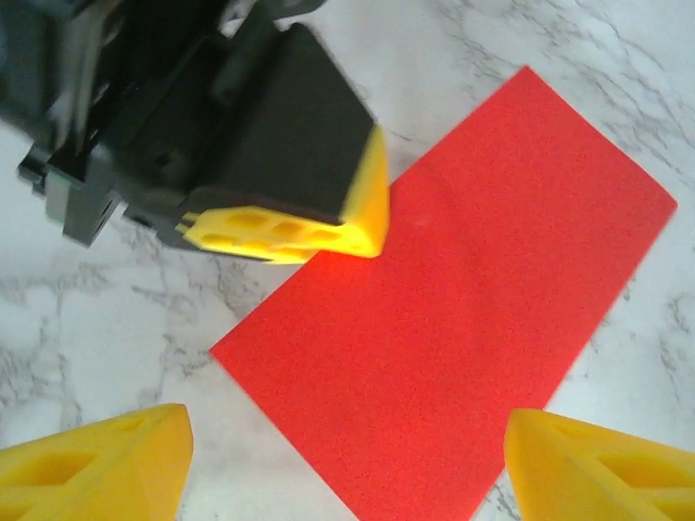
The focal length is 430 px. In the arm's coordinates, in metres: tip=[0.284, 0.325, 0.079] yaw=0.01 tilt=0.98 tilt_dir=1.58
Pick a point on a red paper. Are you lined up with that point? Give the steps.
Red paper: at (392, 363)
Spot straight below the gripper: (351, 462)
Gap right in the picture ~ 0.014 m
Gap up in the picture ~ 0.032 m
Picture right, in the arm's axes = (cos(yaw), sin(yaw)) = (cos(0.01), sin(0.01)) = (1.000, 0.010)
Picture up, in the arm's axes = (-sin(yaw), cos(yaw)) = (-0.010, 1.000)
Move = gap right * picture right + gap up * picture up = 0.014 * (1.000, 0.010) + 0.032 * (-0.010, 1.000) = (0.014, 0.032) m
Goal = tip + move = (0.284, 0.325) + (0.014, 0.032) = (0.298, 0.357) m
Distance to move = sqrt(0.014**2 + 0.032**2) = 0.035 m
Lined up (within 0.02 m)? 0.035 >= 0.02, so no
